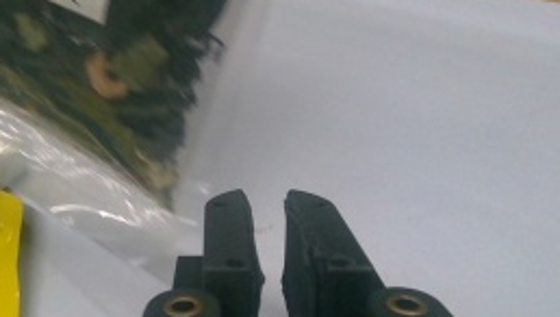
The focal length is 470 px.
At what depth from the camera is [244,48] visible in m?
0.302

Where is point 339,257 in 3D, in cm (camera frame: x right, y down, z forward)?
(1.0, 1.7, 7.9)

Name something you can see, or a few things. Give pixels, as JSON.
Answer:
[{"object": "seaweed bag", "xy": [59, 35]}]

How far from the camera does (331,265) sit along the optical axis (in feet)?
0.253

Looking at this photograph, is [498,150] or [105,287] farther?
[498,150]

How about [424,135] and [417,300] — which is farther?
[424,135]

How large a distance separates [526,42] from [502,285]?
0.576 feet

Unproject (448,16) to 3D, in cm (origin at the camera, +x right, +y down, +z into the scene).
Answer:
(10.6, -9.0, 32.5)

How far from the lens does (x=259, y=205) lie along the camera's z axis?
0.684ft

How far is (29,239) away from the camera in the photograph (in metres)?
0.195

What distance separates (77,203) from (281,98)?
121 mm

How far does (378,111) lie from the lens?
0.254 meters

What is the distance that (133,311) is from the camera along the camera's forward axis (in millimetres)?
170

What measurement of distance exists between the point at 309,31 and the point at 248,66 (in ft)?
0.176

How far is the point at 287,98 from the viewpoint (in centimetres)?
26.5

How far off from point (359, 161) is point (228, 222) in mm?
145

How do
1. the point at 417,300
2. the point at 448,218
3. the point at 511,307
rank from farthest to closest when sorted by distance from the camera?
the point at 448,218 > the point at 511,307 > the point at 417,300

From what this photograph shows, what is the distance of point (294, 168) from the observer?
22.5 centimetres
